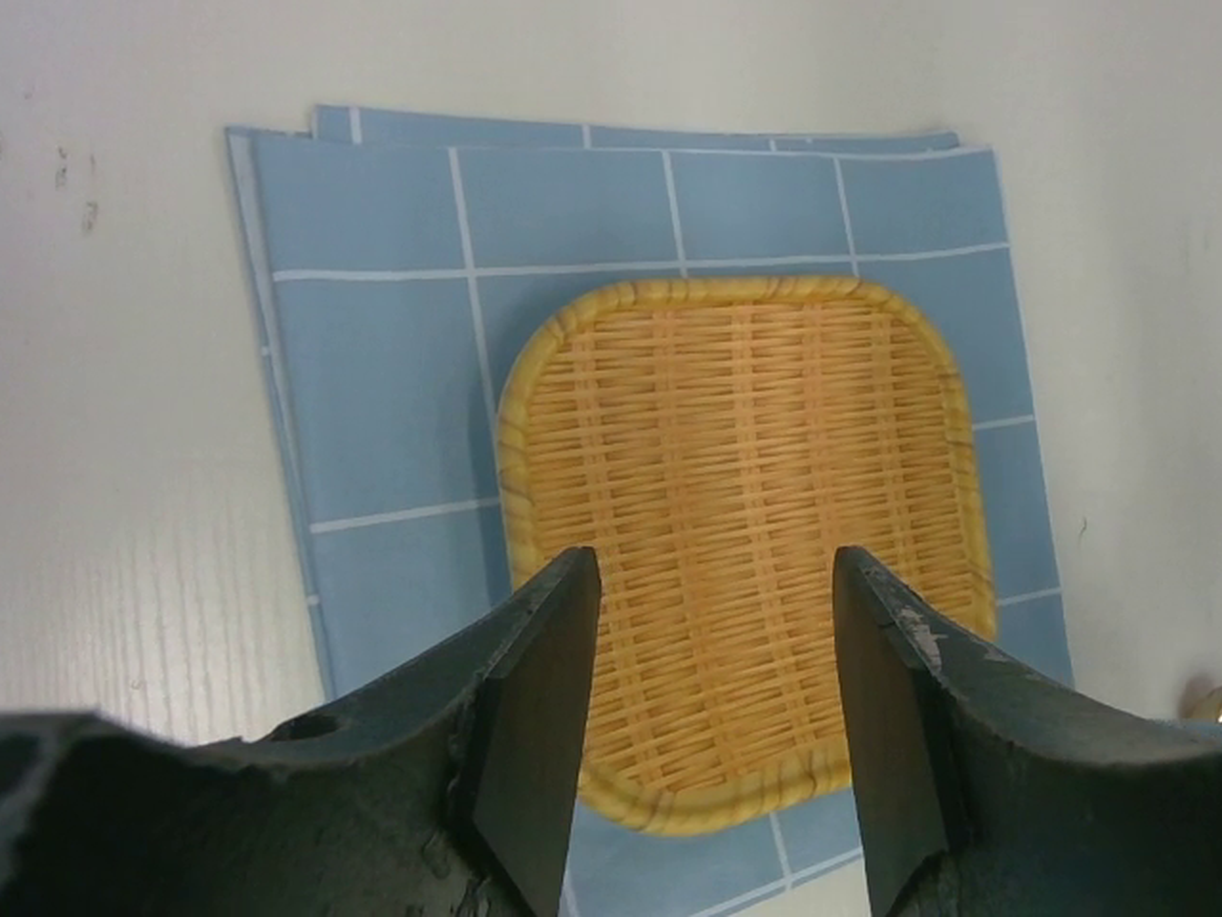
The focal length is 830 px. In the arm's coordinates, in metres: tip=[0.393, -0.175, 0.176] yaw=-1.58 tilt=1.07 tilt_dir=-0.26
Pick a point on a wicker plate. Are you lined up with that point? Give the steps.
Wicker plate: at (737, 419)
Spot straight below the gripper: (533, 567)
Gap right in the image ≈ 0.076 m
Gap up in the image ≈ 0.057 m
Image right, in the arm's axes = (cos(yaw), sin(yaw)) = (cos(-1.58), sin(-1.58)) = (-0.009, -1.000)
Image up, in the arm's axes = (-sin(yaw), cos(yaw)) = (1.000, -0.009)
Move = gap right × image right + gap up × image up = 0.076 × (-0.009, -1.000) + 0.057 × (1.000, -0.009) = (0.056, -0.077) m
Goal = tip + move = (0.393, -0.175) + (0.056, -0.077) = (0.449, -0.252) m
Distance to move = √(0.056² + (-0.077)²) = 0.095 m
Lined up (within 0.02 m)? 0.095 ≥ 0.02, so no
